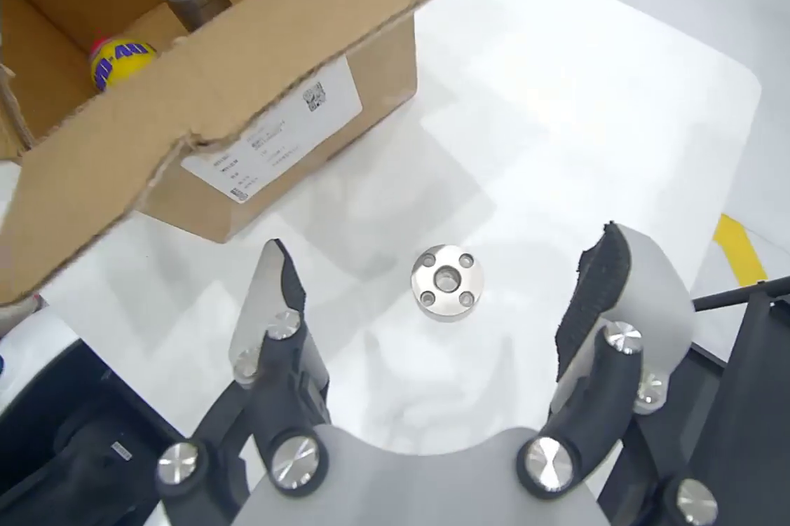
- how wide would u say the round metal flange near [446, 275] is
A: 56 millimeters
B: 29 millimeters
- A
